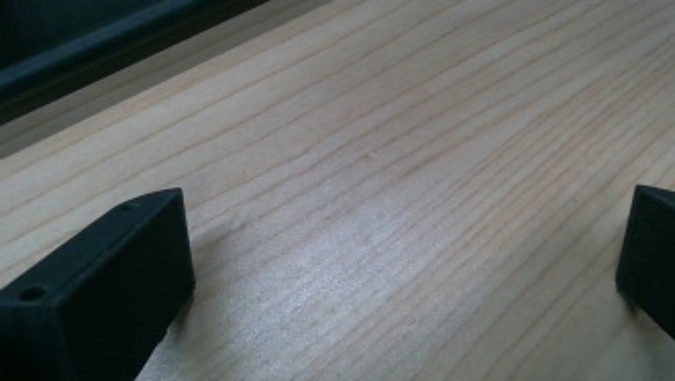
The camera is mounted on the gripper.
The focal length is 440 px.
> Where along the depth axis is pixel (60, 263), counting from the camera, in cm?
6.8
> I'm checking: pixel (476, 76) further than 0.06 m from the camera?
Yes.
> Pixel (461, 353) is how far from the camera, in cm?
11.9
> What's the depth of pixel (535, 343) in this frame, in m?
0.119
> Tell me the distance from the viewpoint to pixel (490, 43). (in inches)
6.5
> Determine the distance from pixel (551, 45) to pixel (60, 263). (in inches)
6.6
